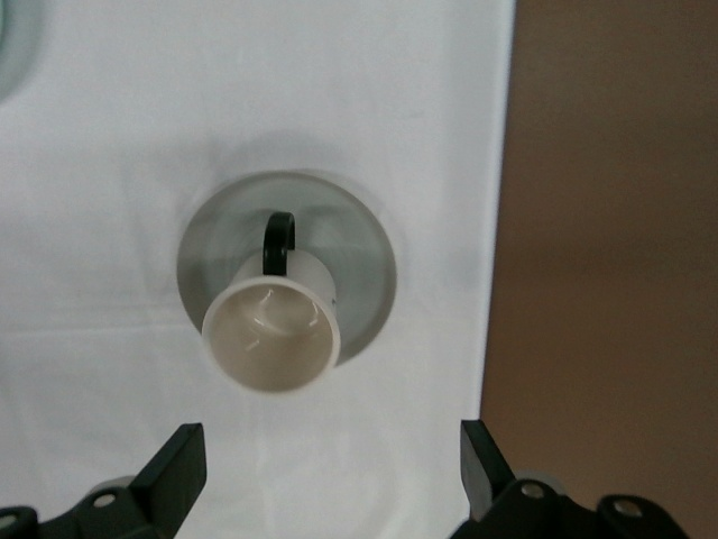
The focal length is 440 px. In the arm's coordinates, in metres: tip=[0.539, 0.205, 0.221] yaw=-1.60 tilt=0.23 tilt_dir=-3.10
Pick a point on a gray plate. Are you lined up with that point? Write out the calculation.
Gray plate: at (338, 229)
Where the gripper would land: (342, 256)
Offset right in the image: about -0.003 m
Offset up in the image: about 0.023 m
Image right, in the arm's axes = (cos(yaw), sin(yaw)) = (cos(-1.60), sin(-1.60)) = (-0.029, -1.000)
Image up, in the arm's axes = (-sin(yaw), cos(yaw)) = (1.000, -0.029)
Move = offset right * image right + offset up * image up = -0.003 * (-0.029, -1.000) + 0.023 * (1.000, -0.029) = (0.023, 0.002) m
Goal = tip + move = (0.539, 0.205) + (0.023, 0.002) = (0.562, 0.207) m
Length of the move = sqrt(0.023^2 + 0.002^2) = 0.023 m
Lined up (within 0.02 m)? 0.023 >= 0.02, so no
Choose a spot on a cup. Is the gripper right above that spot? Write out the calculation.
Cup: at (270, 328)
Where the gripper would land: (342, 256)
Offset right in the image: about -0.065 m
Offset up in the image: about -0.068 m
Image right, in the arm's axes = (cos(yaw), sin(yaw)) = (cos(-1.60), sin(-1.60)) = (-0.029, -1.000)
Image up, in the arm's axes = (-sin(yaw), cos(yaw)) = (1.000, -0.029)
Move = offset right * image right + offset up * image up = -0.065 * (-0.029, -1.000) + (-0.068) * (1.000, -0.029) = (-0.066, 0.067) m
Goal = tip + move = (0.539, 0.205) + (-0.066, 0.067) = (0.473, 0.272) m
Length of the move = sqrt((-0.066)^2 + 0.067^2) = 0.094 m
Lined up (within 0.02 m)? 0.094 >= 0.02, so no
